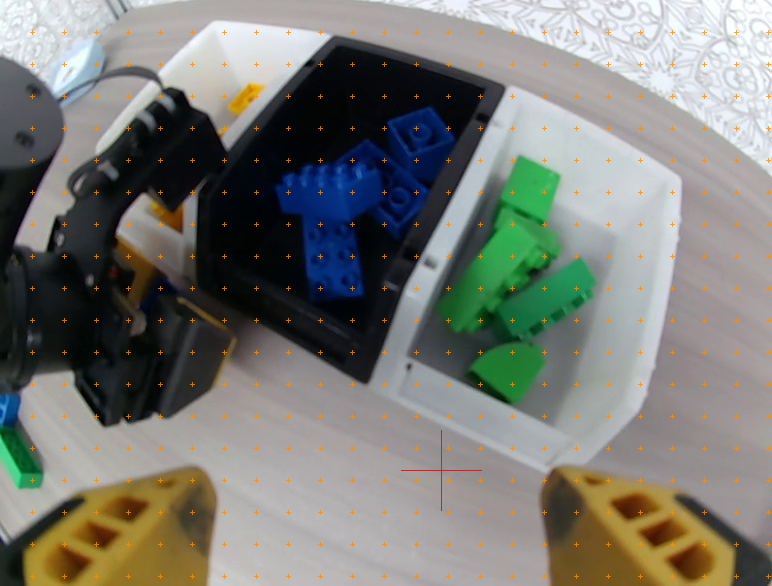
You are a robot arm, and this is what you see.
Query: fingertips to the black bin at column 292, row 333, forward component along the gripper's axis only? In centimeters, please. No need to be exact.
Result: 12 cm
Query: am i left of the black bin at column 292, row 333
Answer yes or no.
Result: no
